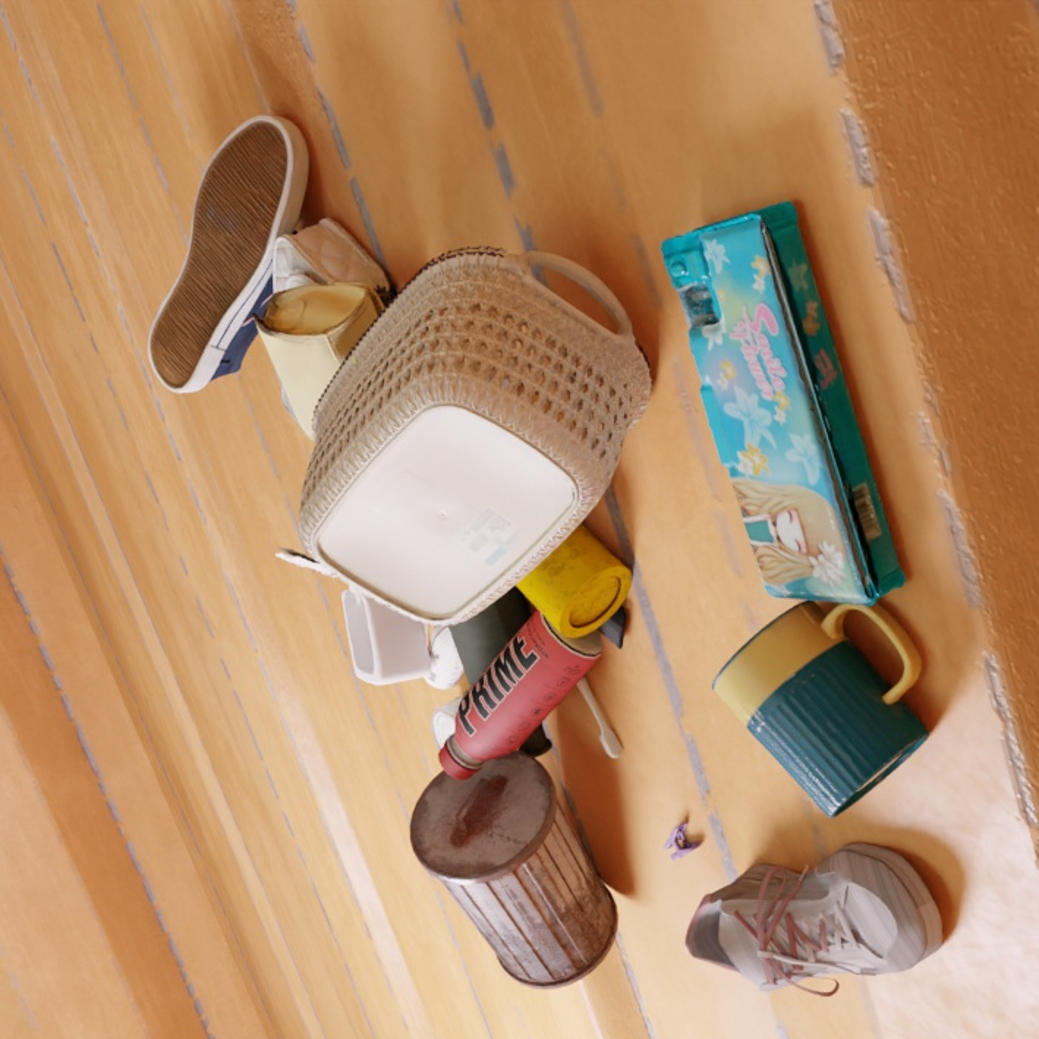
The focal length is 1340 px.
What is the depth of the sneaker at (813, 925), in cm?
92.8
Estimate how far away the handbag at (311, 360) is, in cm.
108.4
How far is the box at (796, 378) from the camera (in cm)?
76.7
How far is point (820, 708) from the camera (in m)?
0.761
